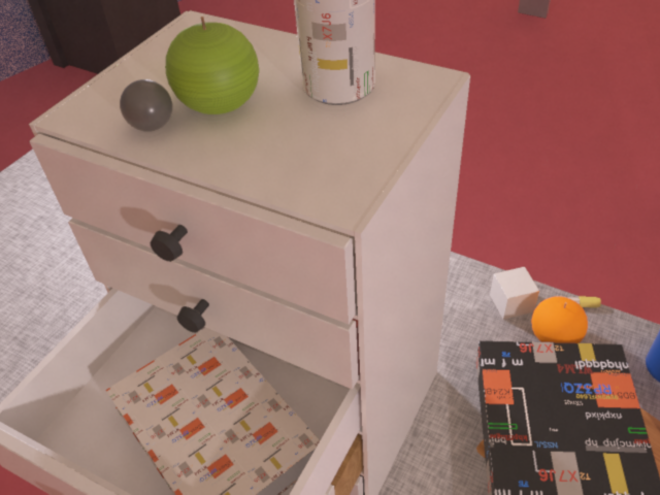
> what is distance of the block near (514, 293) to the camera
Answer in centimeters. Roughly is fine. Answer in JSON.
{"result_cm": 98}
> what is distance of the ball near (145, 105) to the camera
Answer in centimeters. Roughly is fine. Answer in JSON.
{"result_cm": 53}
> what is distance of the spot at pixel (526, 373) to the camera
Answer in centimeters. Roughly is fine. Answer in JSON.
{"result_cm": 88}
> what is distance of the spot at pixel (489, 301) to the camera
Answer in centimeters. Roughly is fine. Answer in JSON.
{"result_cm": 104}
